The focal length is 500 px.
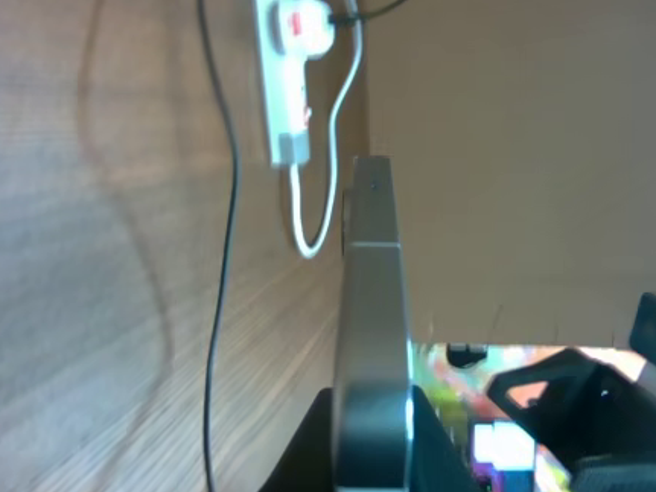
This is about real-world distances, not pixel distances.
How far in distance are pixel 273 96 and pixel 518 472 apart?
90.64 inches

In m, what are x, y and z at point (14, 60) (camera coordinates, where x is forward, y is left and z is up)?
(0.225, 0.136, 0.081)

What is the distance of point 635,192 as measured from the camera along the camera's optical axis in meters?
0.754

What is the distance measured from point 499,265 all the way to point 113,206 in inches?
27.93

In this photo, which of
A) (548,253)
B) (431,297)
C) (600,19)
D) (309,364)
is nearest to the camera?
(309,364)

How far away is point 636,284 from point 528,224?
0.680 feet

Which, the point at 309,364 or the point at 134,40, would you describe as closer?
the point at 134,40

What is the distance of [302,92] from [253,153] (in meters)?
0.087

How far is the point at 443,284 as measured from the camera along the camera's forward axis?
0.891 m

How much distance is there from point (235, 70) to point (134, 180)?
15.6cm

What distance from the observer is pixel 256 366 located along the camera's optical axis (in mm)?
457

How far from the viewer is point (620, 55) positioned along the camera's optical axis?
712 millimetres

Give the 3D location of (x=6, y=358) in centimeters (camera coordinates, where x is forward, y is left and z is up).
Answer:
(22.5, 13.8, -4.9)

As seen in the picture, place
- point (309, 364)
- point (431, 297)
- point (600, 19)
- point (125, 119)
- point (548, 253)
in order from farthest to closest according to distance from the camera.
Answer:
point (431, 297), point (548, 253), point (600, 19), point (309, 364), point (125, 119)

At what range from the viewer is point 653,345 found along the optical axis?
0.271 meters

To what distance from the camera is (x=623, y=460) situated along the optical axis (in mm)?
224

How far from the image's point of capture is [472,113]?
0.801 metres

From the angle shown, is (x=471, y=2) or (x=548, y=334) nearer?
(x=471, y=2)

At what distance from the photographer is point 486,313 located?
0.881 m

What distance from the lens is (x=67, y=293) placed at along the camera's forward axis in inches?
10.04

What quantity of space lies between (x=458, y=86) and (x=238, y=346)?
23.18 inches

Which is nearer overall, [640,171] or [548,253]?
[640,171]

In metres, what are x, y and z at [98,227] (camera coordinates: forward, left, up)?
(0.274, 0.122, 0.010)
